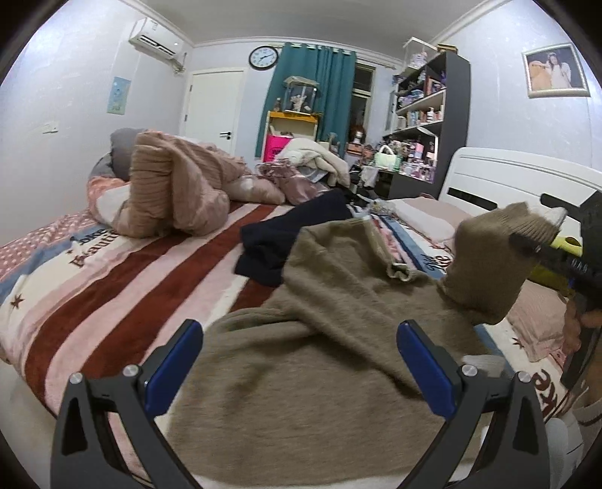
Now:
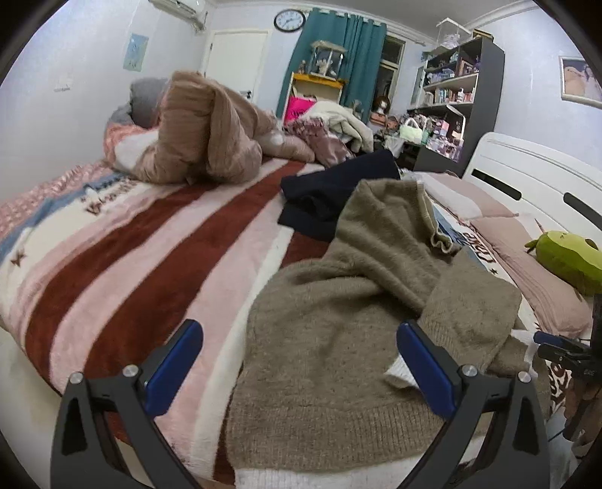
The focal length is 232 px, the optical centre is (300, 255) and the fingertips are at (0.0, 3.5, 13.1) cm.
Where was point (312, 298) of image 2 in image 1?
[234, 344]
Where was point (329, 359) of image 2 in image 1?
[252, 394]
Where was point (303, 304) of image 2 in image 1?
[226, 348]
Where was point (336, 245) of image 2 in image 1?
[277, 291]
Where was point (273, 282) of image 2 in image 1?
[210, 329]
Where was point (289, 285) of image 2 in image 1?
[219, 332]
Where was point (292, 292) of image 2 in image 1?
[218, 339]
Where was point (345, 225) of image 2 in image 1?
[288, 272]
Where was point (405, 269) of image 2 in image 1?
[339, 310]
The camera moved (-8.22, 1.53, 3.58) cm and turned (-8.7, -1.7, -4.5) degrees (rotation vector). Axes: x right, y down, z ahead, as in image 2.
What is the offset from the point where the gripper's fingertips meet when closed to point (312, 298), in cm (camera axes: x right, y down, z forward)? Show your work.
Match in image 1: (234, 344)
Lens distortion: too large to triangulate
Depth by eye: about 21.4 cm
Right of the camera: about 1.2 cm
Down from the camera: about 4.1 cm
From the fingertips = (right, down, depth) - fingertips = (1.2, 4.1, 21.4) - (0.0, 3.5, 13.1) = (1.2, 0.6, 8.3) cm
Between the fingers? no
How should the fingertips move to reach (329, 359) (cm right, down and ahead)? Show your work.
Match in image 1: (252, 394)
Lens distortion: too large to triangulate
Depth by eye: about 19.6 cm
Right of the camera: about 2.7 cm
Down from the camera: about 9.5 cm
From the fingertips = (right, down, depth) - fingertips = (2.7, 9.5, 19.6) - (0.0, 3.5, 13.1) = (2.7, 6.0, 6.5) cm
Between the fingers? no
